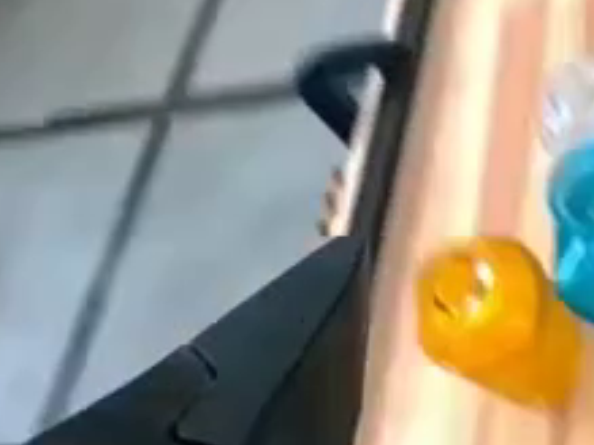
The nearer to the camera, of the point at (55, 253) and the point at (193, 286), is the point at (193, 286).
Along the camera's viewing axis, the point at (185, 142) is 2.26 metres out.
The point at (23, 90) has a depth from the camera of 2.85 metres.
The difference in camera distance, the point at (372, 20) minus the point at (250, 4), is -0.33 metres.
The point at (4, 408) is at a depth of 2.15 metres.
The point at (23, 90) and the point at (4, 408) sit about 1.10 metres from each other.
